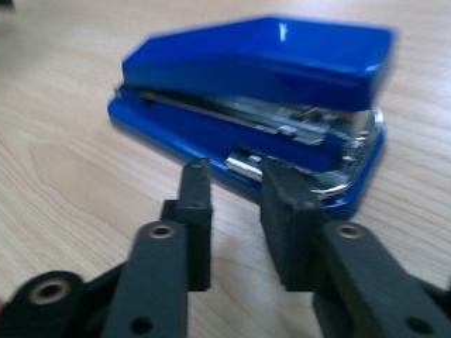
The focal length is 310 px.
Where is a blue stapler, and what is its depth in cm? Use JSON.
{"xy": [244, 92], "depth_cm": 9.7}
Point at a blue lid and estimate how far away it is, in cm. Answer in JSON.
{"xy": [279, 59], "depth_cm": 8.1}
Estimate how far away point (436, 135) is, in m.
0.125
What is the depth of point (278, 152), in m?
0.107
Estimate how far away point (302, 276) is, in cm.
7.6
